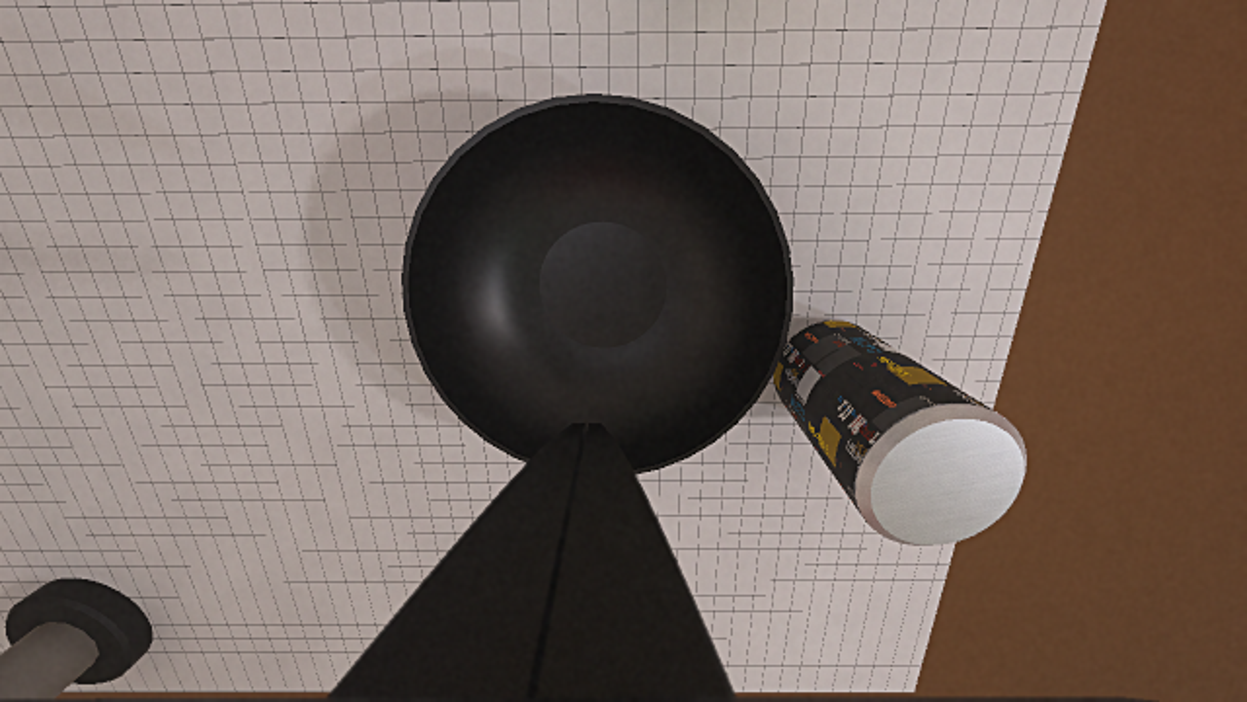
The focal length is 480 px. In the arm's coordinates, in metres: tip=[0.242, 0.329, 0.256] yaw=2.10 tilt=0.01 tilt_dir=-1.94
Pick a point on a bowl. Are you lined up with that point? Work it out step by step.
Bowl: at (597, 279)
Where the gripper would land: (609, 290)
Error right in the image: about -0.007 m
Error up in the image: about 0.006 m
Image right, in the arm's axes = (cos(yaw), sin(yaw)) = (cos(2.10), sin(2.10)) = (-0.505, 0.863)
Image up, in the arm's axes = (-sin(yaw), cos(yaw)) = (-0.863, -0.505)
Move = error right * image right + error up * image up = -0.007 * (-0.505, 0.863) + 0.006 * (-0.863, -0.505) = (-0.002, -0.009) m
New position = tip + move = (0.242, 0.329) + (-0.002, -0.009) = (0.240, 0.320) m
Distance to move = sqrt((-0.002)^2 + (-0.009)^2) = 0.009 m
Lined up (within 0.02 m)? 0.009 < 0.02, so yes
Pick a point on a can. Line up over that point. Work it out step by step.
Can: at (899, 435)
Where the gripper would land: (609, 290)
Error right in the image: about 0.113 m
Error up in the image: about -0.030 m
Image right, in the arm's axes = (cos(yaw), sin(yaw)) = (cos(2.10), sin(2.10)) = (-0.505, 0.863)
Image up, in the arm's axes = (-sin(yaw), cos(yaw)) = (-0.863, -0.505)
Move = error right * image right + error up * image up = 0.113 * (-0.505, 0.863) + (-0.030) * (-0.863, -0.505) = (-0.031, 0.113) m
New position = tip + move = (0.242, 0.329) + (-0.031, 0.113) = (0.211, 0.442) m
Distance to move = sqrt((-0.031)^2 + 0.113^2) = 0.117 m
Already lined up (within 0.02 m)? 0.117 >= 0.02, so no
